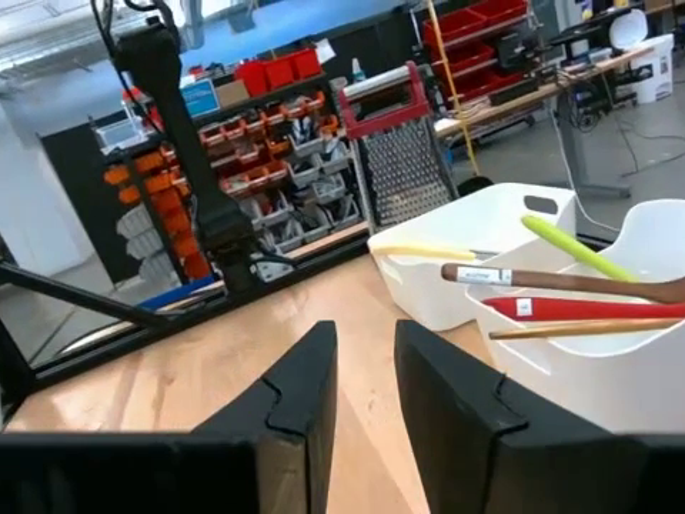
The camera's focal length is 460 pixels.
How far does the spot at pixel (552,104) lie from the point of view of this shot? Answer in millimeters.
2753 millimeters
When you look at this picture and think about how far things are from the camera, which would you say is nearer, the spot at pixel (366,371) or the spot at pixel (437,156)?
The spot at pixel (366,371)
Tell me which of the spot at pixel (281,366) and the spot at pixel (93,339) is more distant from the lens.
The spot at pixel (93,339)
